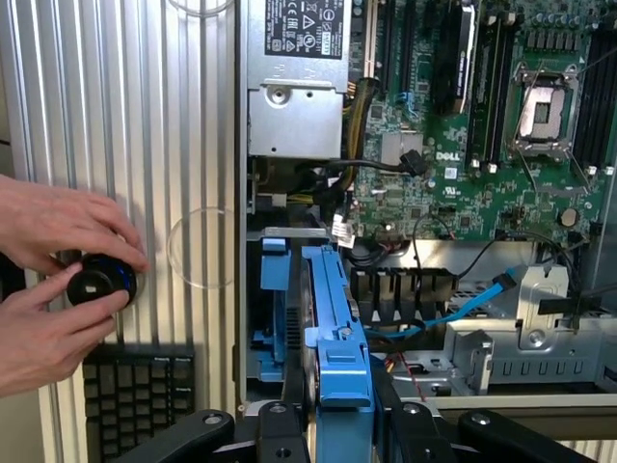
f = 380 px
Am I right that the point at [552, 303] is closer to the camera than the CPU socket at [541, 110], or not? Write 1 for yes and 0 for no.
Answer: 1
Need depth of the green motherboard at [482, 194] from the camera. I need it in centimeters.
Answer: It's about 42.3cm away.
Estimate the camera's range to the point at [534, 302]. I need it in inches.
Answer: 14.3in or so.
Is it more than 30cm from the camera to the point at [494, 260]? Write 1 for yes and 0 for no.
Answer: 1
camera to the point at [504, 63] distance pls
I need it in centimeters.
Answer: Its depth is about 38.8cm.
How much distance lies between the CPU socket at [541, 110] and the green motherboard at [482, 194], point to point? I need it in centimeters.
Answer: Somewhere around 10.8cm.
